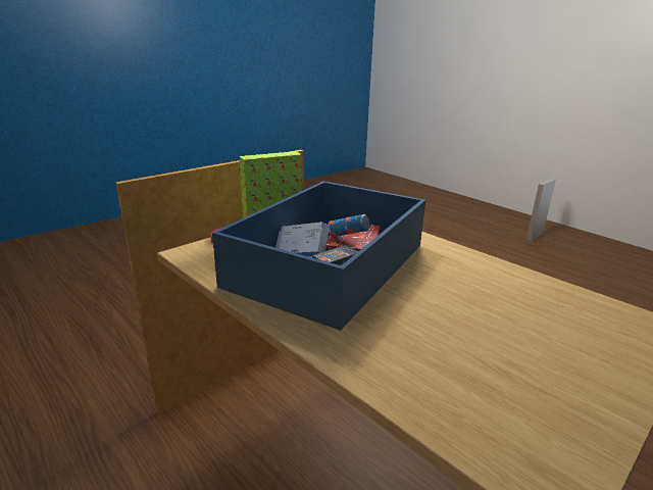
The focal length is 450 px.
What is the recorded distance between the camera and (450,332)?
1.104m

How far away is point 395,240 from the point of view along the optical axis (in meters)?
1.318

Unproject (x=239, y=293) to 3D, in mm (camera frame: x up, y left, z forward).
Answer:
(-134, 242, 1238)

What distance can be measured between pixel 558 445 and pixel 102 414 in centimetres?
186.8

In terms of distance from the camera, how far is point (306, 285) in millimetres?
1104

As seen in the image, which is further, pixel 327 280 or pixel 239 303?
pixel 239 303

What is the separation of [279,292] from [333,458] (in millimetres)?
977

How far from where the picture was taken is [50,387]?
211.7 centimetres

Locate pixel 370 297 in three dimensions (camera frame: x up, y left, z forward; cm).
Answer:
(-14.6, -12.3, 124.1)

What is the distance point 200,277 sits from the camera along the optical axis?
133.2 cm

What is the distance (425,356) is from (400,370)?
80 millimetres

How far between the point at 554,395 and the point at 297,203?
3.129 ft

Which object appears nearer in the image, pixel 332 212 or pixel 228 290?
pixel 228 290

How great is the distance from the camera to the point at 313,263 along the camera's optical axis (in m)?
1.068

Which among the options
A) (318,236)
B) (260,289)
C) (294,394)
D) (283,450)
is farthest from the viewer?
(294,394)

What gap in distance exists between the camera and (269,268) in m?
1.147

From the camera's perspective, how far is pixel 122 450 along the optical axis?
70.91 inches
